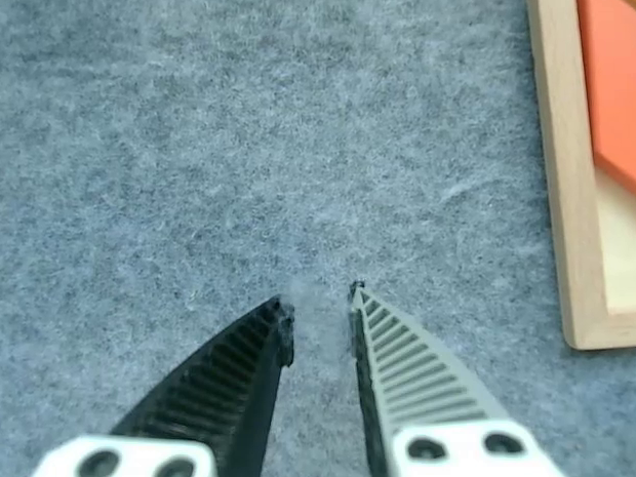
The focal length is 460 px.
**Of the surface at (618, 128) and the surface at (79, 55), which is a longer way from the camera? Answer in JSON.**
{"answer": "surface at (79, 55)"}

**Of the surface at (594, 269) and the surface at (40, 462), which is a longer way from the camera? Answer in JSON.**
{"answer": "surface at (40, 462)"}

**Report the depth value at the surface at (270, 292). Report lengths in cm. Answer in JSON.**
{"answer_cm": 15}

